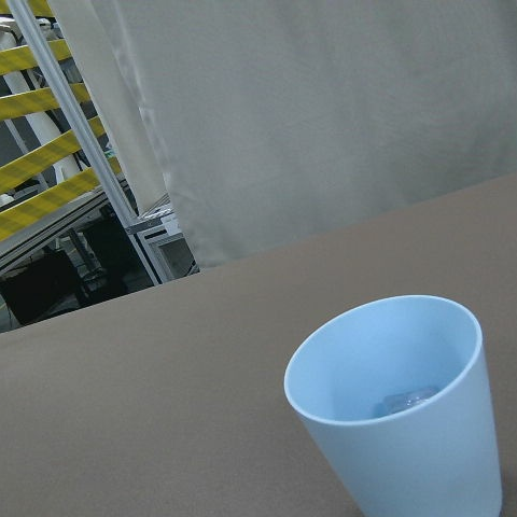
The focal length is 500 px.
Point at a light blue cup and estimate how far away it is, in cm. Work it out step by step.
Location: (422, 460)
Edge pixels: (304, 424), (490, 401)
Span in the image = √((490 - 304)² + (424 - 401)²) = 187 px
Real span ≈ 6.6 cm
Distance from the camera = focal length · real span / span in the image = 500 · 6.6 / 187 = 17.6 cm
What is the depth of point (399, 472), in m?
0.17
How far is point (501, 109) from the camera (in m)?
1.06
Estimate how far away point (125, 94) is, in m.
1.33
